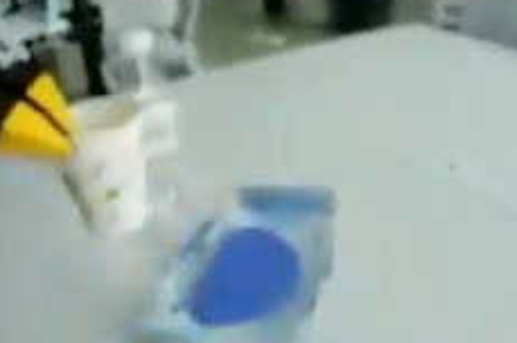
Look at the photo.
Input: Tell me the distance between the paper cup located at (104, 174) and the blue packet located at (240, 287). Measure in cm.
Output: ~13.4cm
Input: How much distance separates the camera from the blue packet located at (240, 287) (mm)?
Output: ~364mm
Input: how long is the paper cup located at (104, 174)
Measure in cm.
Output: ~10.0cm
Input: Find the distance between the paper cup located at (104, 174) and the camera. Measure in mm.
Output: ~305mm
